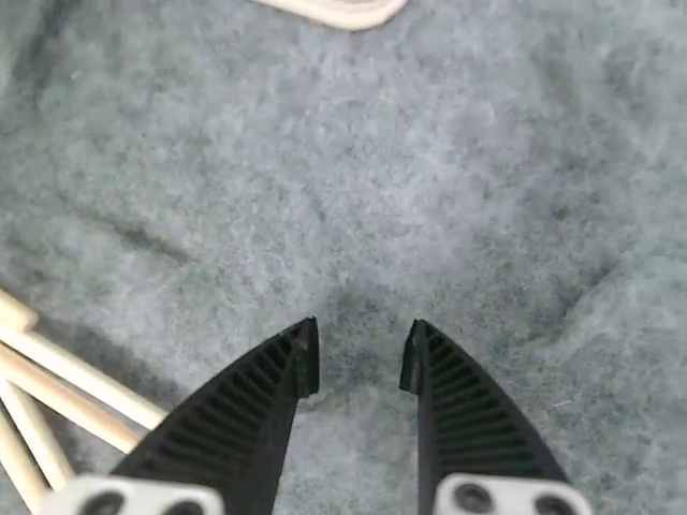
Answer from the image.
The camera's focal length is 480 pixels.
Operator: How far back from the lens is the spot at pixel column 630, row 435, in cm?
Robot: Roughly 14.4 centimeters.
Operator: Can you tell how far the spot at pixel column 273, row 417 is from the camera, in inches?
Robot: I'd say 3.7 inches.
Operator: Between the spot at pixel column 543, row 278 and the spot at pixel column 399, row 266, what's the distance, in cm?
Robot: roughly 4.3 centimeters
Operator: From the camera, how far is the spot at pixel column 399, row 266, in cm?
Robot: 13.9 centimeters.
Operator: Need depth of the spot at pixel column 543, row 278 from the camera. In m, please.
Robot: The spot at pixel column 543, row 278 sits about 0.142 meters away.
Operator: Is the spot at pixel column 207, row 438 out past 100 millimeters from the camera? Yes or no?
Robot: No
